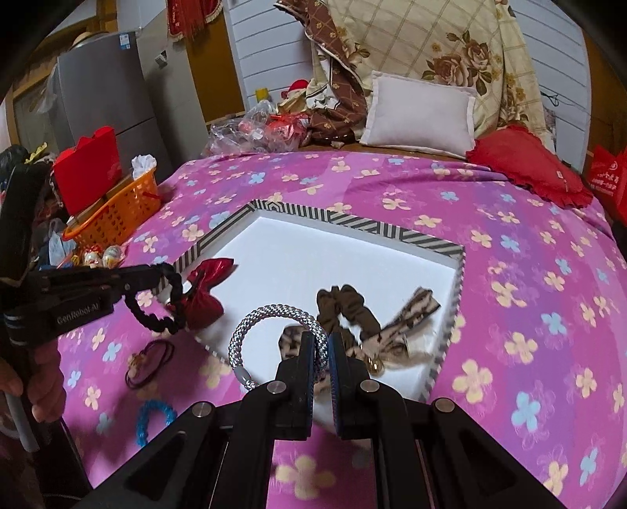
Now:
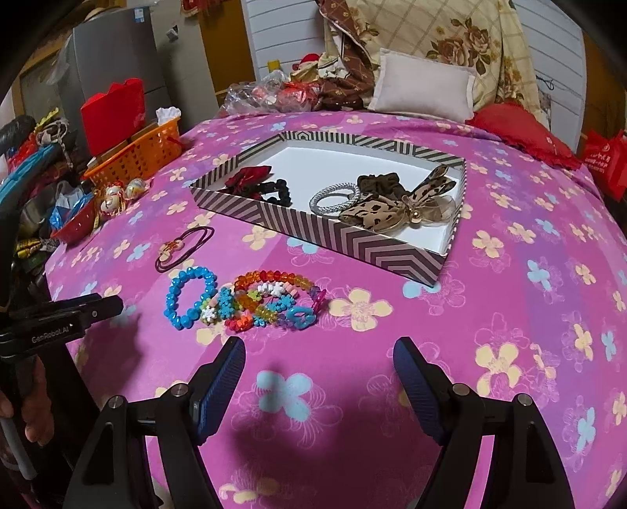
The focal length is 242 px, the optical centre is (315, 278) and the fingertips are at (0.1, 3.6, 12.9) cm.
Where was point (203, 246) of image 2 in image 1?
[165, 369]
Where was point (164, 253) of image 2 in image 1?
[132, 368]
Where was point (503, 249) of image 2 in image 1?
[491, 386]
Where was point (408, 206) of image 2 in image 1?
[368, 355]
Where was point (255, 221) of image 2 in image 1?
[210, 349]
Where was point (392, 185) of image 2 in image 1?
[355, 312]
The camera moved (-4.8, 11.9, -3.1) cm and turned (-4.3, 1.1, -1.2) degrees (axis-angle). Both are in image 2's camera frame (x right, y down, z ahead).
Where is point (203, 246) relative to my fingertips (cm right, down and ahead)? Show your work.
In image 1: (165, 369)
Lens distortion: too large to triangulate
Estimated depth: about 25.7 cm
Right of the camera: about -12.9 cm
Down from the camera: about -3.6 cm
Offset = (right, down, depth) - fingertips = (-12.9, -3.6, 25.7) - (0.1, 3.6, 12.9) = (-13.0, -7.2, 12.8) cm
If I closed now, would that point be between the fingertips? no
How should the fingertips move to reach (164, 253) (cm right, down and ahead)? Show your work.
In image 1: (132, 368)
Lens distortion: too large to triangulate
Estimated depth: about 25.2 cm
Right of the camera: about -18.3 cm
Down from the camera: about -2.9 cm
Offset = (right, down, depth) - fingertips = (-18.3, -2.9, 25.2) - (0.1, 3.6, 12.9) = (-18.4, -6.5, 12.3) cm
If I closed now, would that point be between the fingertips? no
